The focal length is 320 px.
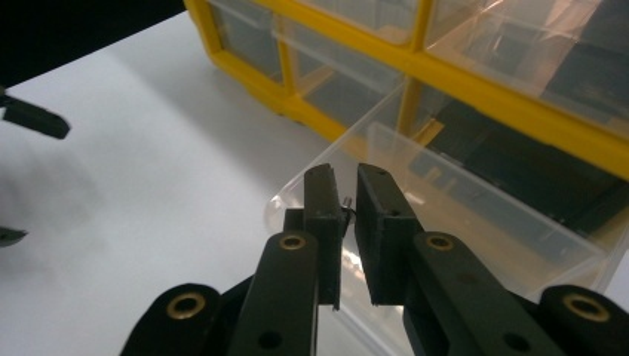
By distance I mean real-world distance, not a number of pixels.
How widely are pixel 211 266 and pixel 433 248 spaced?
20.1cm

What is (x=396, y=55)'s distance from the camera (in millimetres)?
179

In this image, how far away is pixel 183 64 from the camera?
39.2 cm

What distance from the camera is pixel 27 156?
313 millimetres

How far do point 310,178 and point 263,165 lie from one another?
7.68 inches

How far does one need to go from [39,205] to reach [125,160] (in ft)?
0.253

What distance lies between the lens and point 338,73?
0.777ft

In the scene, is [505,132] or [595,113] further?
[505,132]

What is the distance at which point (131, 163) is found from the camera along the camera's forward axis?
0.988ft

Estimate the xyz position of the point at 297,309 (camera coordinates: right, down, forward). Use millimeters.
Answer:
(-3, 22, 54)

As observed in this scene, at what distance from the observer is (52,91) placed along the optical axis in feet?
1.230

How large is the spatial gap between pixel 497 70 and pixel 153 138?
0.977 feet

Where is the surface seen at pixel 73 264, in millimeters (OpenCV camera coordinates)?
(-183, 66, 243)

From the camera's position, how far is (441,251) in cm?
6.9

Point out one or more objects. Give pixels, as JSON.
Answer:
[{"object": "clear drawer", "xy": [445, 215]}]

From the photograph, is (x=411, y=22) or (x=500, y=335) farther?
(x=411, y=22)

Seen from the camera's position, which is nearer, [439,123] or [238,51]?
[439,123]

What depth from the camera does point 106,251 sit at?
24.9cm
